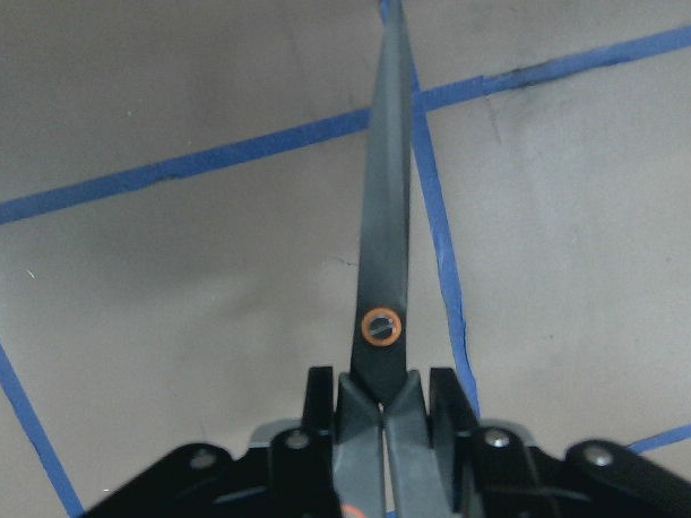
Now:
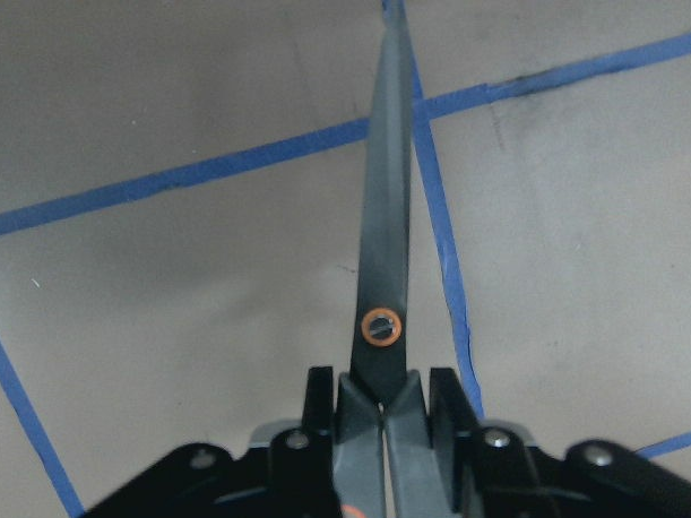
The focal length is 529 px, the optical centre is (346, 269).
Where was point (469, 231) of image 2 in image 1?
[466, 224]
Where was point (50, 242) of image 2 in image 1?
[45, 234]
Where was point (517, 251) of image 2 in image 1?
[513, 244]
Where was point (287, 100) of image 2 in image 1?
[283, 91]
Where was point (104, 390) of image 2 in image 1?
[100, 382]
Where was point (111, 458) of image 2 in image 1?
[107, 450]
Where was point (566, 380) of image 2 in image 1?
[561, 373]
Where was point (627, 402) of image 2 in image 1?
[622, 395]
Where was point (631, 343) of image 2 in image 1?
[627, 336]
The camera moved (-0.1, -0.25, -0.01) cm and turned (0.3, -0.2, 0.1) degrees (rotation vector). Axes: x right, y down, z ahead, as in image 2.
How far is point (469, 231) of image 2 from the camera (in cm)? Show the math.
In image 1: (466, 224)
Lens distortion: small
With the camera's turn undone = (466, 224) rotated by (-0.3, 0.2, -0.1) degrees = (468, 227)
Disparity in y = 227 - 231 = -4 px, too small to triangulate
Depth ~ 28.2 cm
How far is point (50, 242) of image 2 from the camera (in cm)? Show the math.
In image 1: (45, 234)
Lens distortion: small
With the camera's turn undone = (45, 234) rotated by (-0.3, 0.2, -0.1) degrees = (47, 237)
Disparity in y = 237 - 242 = -5 px, too small to triangulate
Depth ~ 25.9 cm
